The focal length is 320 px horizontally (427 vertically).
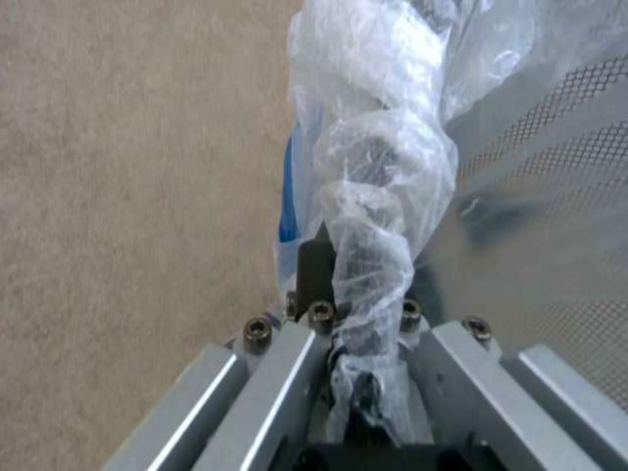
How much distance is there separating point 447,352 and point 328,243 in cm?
5.4

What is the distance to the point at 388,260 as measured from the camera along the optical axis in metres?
0.10

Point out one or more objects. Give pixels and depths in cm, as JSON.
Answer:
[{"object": "trash bin", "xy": [523, 255], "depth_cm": 23.1}]

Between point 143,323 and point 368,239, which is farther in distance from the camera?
point 143,323

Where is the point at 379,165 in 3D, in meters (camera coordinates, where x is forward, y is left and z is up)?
(0.109, -0.023, 0.018)

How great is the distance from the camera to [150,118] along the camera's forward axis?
395 mm

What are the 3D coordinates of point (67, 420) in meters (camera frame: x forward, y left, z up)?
(0.328, 0.255, -0.142)

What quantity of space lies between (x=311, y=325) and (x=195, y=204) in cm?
32.6

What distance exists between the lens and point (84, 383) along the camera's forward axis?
335 millimetres

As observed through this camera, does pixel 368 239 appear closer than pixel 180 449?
No

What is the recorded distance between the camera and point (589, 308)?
0.690ft

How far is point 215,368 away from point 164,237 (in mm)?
335

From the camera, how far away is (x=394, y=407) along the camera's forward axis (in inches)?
3.68

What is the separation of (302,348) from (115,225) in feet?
1.19

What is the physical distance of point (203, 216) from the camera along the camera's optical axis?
0.39 meters

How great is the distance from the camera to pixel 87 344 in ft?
1.12

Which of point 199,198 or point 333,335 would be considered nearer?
point 333,335

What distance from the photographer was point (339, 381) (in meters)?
0.09
